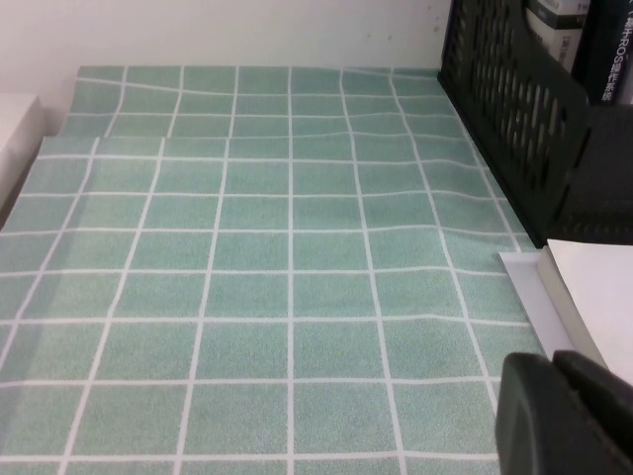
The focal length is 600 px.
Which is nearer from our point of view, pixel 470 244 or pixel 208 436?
pixel 208 436

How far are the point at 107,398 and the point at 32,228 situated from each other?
0.475 ft

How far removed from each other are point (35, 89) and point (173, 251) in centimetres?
29.4

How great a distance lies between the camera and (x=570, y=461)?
0.078m

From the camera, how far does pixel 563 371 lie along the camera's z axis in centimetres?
10.3

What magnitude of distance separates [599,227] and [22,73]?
49.1 cm

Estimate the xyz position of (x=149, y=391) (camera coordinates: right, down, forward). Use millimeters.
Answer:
(-81, 71, 289)

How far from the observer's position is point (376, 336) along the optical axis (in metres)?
0.321

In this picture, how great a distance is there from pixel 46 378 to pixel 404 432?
17.2 centimetres

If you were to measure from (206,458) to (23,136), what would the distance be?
1.083 ft

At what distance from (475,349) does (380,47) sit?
0.340 m

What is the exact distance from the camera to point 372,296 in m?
0.344

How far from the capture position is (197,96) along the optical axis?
518 millimetres

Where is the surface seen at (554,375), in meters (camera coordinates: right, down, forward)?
(0.039, 0.022, 0.102)

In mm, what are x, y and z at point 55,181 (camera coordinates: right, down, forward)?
(-179, -42, 413)

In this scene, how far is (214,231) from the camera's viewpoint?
0.382m

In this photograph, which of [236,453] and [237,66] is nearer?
[236,453]

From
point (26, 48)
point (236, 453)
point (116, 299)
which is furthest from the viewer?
point (26, 48)

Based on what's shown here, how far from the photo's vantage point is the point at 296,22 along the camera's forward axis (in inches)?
21.19

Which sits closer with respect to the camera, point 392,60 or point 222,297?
point 222,297

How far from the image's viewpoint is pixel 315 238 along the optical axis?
0.380m

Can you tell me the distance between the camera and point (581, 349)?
0.313 m

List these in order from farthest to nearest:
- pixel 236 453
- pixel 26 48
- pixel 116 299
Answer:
1. pixel 26 48
2. pixel 116 299
3. pixel 236 453
